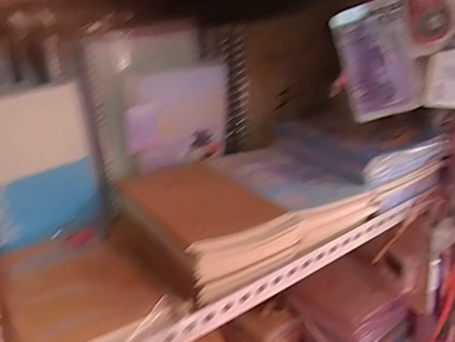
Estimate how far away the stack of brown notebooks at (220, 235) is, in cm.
59.5
